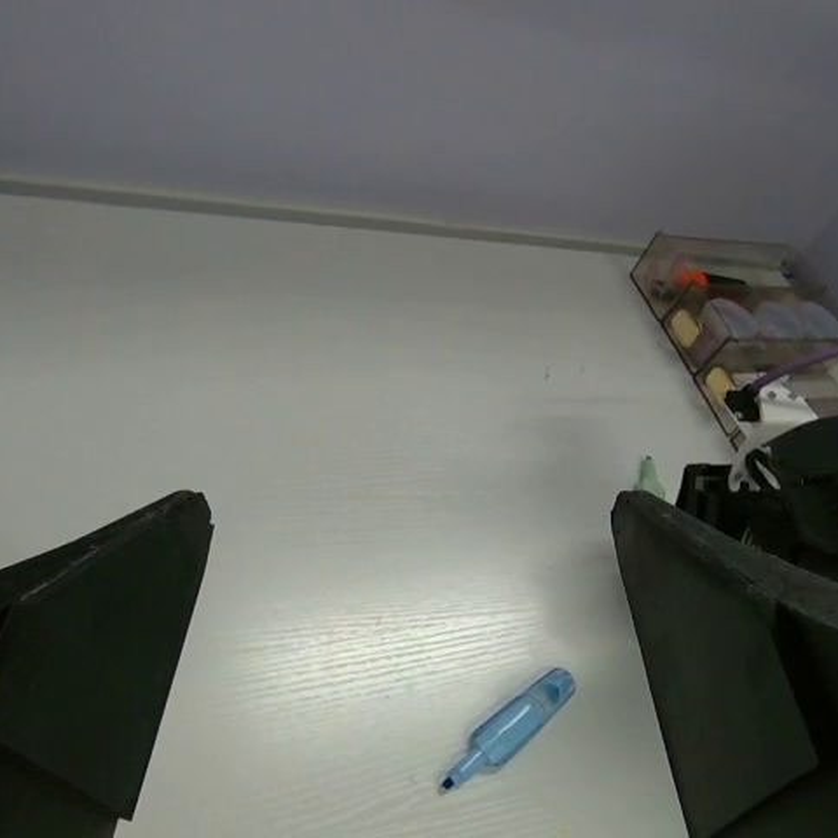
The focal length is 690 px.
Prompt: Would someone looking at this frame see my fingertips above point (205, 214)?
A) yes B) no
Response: B) no

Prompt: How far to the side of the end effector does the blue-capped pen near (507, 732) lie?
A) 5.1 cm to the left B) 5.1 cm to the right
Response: B) 5.1 cm to the right

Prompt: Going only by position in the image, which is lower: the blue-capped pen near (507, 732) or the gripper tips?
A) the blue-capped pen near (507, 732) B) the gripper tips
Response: A) the blue-capped pen near (507, 732)

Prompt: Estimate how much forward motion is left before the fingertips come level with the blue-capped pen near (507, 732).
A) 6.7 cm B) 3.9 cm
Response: B) 3.9 cm

